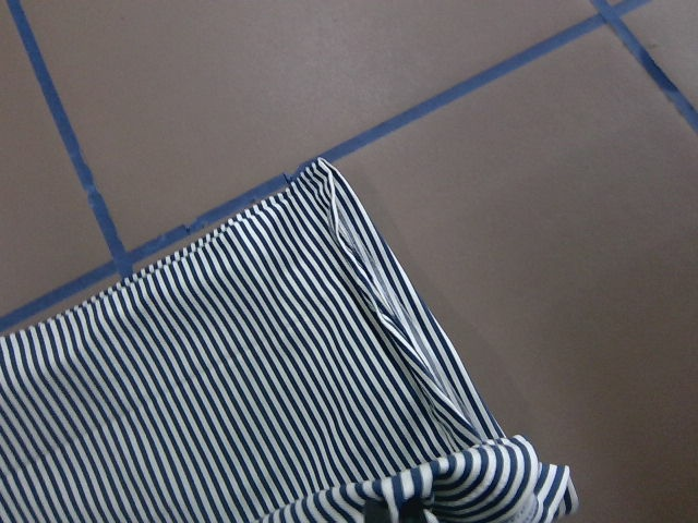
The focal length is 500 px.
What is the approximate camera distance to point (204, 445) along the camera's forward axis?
29.6cm

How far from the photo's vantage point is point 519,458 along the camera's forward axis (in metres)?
0.202

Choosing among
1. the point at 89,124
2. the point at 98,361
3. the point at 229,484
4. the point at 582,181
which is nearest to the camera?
the point at 229,484

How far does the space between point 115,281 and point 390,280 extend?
0.182 meters

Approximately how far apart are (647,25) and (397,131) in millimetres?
200

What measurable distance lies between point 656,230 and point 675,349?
7.6cm

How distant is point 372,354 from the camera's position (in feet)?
0.994

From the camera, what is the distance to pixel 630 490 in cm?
28.3

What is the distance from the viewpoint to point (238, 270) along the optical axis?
1.054 ft

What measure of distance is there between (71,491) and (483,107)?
36.0cm

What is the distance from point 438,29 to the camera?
0.375m

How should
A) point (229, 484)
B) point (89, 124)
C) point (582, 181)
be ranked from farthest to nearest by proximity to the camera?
point (89, 124) → point (582, 181) → point (229, 484)

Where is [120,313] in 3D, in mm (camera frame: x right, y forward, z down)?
(-146, 320, 34)

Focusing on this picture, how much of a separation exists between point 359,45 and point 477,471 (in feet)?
1.009

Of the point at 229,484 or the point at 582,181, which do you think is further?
the point at 582,181

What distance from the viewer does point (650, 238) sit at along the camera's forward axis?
12.67 inches

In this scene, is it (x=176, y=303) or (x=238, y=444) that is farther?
(x=176, y=303)

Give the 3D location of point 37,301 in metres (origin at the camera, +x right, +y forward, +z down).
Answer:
(-0.206, 0.332, 0.027)

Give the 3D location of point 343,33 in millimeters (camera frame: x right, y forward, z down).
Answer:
(-6, 379, -171)

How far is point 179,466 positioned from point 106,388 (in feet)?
0.221

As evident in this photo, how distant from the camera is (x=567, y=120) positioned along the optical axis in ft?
1.143

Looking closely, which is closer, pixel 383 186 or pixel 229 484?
pixel 229 484

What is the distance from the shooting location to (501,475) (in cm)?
18.9
